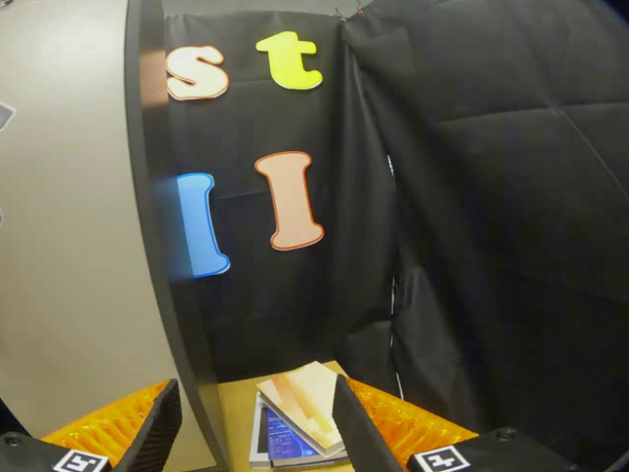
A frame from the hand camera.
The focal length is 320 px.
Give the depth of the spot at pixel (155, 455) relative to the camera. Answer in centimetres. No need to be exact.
8 centimetres
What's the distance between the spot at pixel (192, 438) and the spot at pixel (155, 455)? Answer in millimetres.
323 millimetres
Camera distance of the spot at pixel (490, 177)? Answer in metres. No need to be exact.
0.58 metres
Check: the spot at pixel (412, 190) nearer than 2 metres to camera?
Yep
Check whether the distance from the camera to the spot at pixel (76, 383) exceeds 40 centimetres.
Nope
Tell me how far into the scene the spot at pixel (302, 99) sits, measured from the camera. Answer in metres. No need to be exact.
0.86 metres
